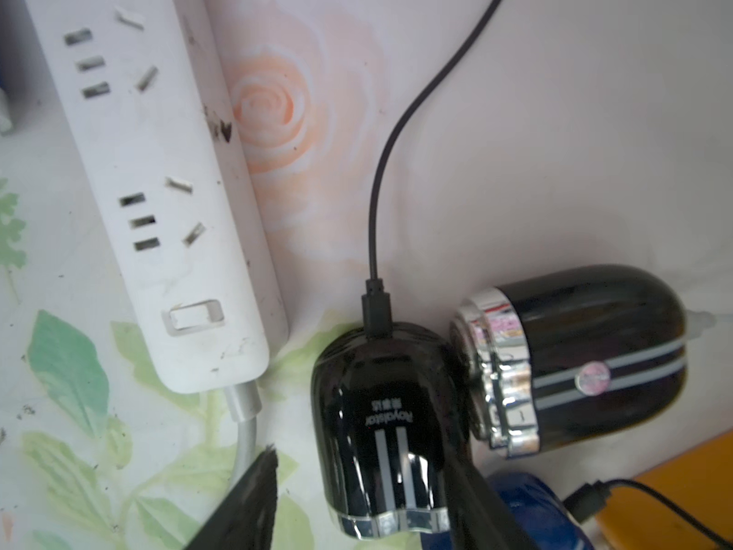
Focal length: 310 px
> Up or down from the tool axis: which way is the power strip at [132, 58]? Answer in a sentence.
In the gripper frame, the vertical direction toward the power strip at [132, 58] is up.
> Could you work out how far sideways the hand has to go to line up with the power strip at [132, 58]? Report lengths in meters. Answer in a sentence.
To be in line with the power strip at [132, 58], the fingertips should slide 0.066 m left.
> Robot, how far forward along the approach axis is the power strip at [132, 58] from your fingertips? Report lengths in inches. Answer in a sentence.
The gripper's remaining advance to be level with the power strip at [132, 58] is 1.7 in.
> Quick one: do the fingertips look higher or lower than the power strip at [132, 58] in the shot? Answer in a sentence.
In the shot, the fingertips appear lower than the power strip at [132, 58].
